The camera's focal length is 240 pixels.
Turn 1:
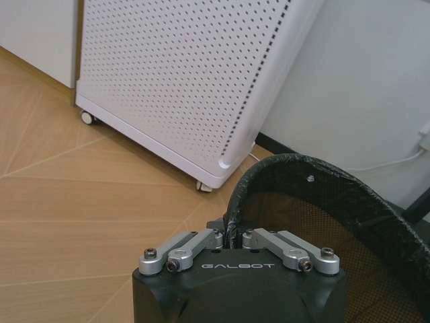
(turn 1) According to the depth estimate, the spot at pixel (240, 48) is 45.9 cm from the camera.
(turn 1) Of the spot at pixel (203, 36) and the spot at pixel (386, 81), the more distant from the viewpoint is the spot at pixel (386, 81).
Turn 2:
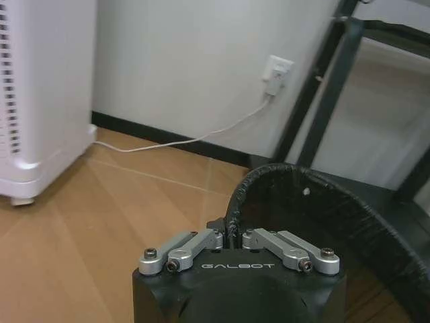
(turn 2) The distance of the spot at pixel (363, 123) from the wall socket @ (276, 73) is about 34.7 cm.
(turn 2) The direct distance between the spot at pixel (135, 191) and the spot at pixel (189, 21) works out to 47.2 cm.
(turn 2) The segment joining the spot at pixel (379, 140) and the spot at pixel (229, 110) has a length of 53.2 cm.
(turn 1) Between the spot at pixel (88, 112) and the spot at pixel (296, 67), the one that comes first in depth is the spot at pixel (88, 112).
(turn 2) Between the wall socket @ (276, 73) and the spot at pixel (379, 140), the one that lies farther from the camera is the spot at pixel (379, 140).
